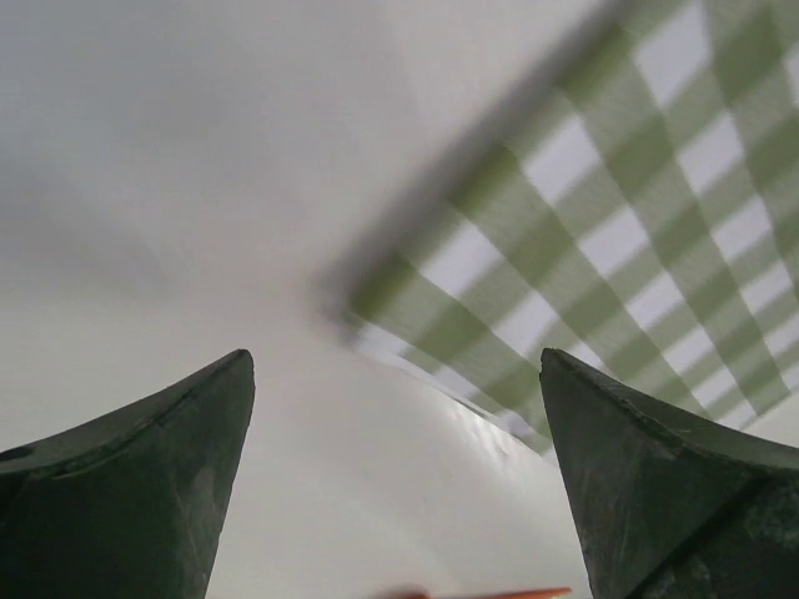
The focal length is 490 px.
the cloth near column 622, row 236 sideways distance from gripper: right: 9.3 cm
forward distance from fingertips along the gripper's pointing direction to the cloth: 6.6 cm
